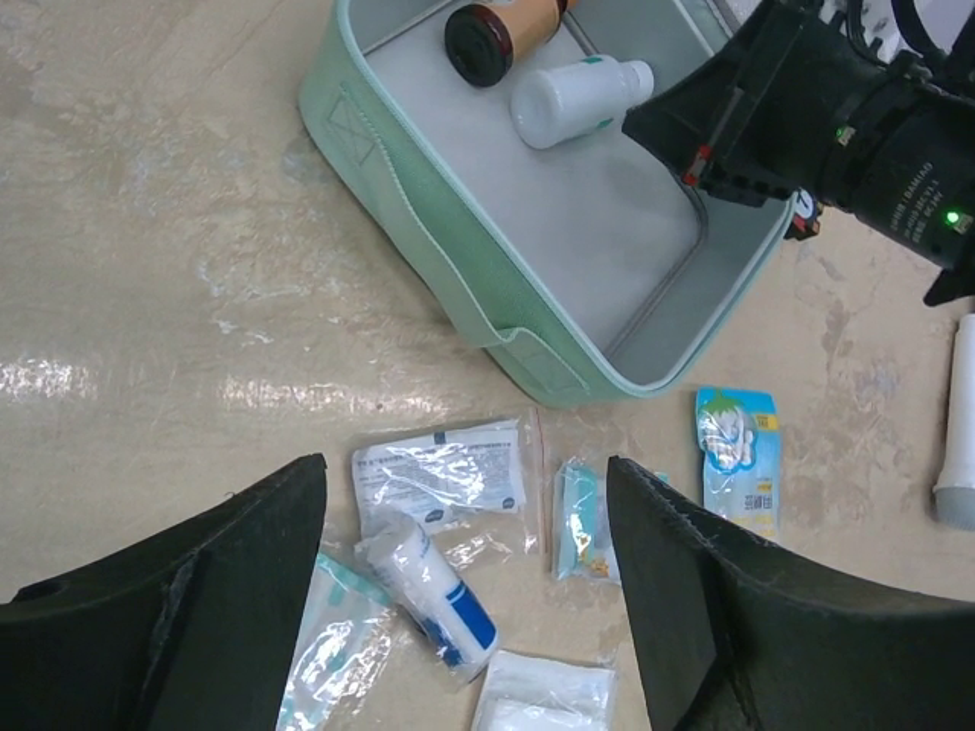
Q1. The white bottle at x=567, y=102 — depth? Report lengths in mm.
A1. About 351 millimeters.

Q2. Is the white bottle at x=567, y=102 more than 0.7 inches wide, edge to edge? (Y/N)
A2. Y

